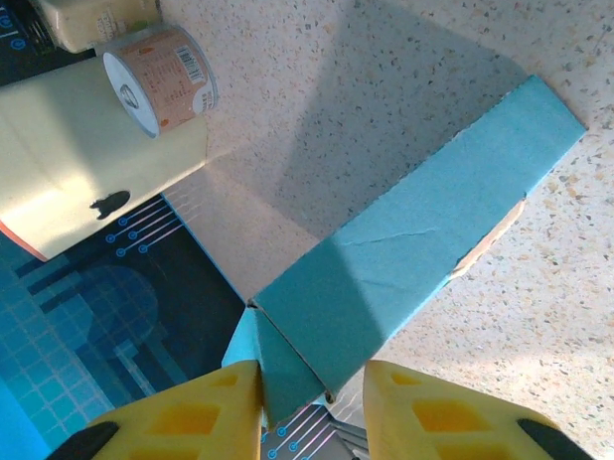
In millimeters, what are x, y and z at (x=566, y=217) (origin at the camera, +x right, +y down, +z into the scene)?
(108, -5, 159)

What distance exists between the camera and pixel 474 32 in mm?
147

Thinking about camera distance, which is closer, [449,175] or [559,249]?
[449,175]

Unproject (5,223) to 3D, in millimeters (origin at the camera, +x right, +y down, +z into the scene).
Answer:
(-242, -6, 310)

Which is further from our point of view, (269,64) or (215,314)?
(215,314)

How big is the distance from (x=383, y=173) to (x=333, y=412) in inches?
24.61

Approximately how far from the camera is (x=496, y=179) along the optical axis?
4.67 inches

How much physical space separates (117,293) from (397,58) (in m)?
0.748

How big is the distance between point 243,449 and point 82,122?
36.8 cm

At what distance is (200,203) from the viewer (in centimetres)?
60.0

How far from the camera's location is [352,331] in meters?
0.091

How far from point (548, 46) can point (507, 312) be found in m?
0.142

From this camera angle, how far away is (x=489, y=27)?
0.467 ft

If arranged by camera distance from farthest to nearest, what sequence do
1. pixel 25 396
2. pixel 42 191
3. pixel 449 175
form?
1. pixel 25 396
2. pixel 42 191
3. pixel 449 175

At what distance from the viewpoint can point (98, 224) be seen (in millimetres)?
409

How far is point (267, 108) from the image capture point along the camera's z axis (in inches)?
11.58

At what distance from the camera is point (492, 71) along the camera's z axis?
0.150 metres
